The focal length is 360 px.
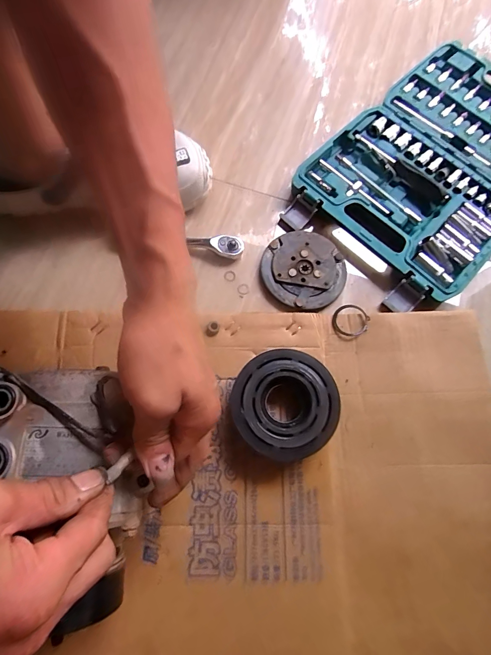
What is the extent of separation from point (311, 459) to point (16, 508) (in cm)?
25.6

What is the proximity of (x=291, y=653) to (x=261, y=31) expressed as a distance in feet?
2.61

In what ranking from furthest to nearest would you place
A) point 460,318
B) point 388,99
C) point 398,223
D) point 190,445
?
point 388,99, point 398,223, point 460,318, point 190,445

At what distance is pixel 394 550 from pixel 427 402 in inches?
5.57

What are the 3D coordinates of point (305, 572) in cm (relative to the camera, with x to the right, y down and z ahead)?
(5.5, 22.2, 32.6)

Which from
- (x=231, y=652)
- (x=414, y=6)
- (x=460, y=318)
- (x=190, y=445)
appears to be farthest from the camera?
(x=414, y=6)

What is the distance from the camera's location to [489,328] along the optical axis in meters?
0.42

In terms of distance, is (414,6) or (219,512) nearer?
(219,512)

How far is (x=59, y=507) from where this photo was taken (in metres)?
0.20

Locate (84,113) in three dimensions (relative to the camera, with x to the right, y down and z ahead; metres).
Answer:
(-0.094, -0.124, 0.210)

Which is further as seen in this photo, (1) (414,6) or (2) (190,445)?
(1) (414,6)

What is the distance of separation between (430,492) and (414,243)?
10.60 inches

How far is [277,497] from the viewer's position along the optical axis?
1.133 feet

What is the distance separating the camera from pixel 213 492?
34.6 centimetres

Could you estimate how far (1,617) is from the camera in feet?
0.49

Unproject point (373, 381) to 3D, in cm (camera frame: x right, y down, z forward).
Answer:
(13.5, 5.7, 37.9)

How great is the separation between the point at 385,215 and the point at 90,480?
416 mm

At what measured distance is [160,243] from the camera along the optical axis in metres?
0.22

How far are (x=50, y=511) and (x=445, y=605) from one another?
335 mm

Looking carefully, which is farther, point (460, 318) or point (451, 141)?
point (451, 141)

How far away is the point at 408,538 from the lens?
33.1 centimetres

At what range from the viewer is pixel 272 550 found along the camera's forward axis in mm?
331

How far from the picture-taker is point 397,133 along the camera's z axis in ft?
1.58
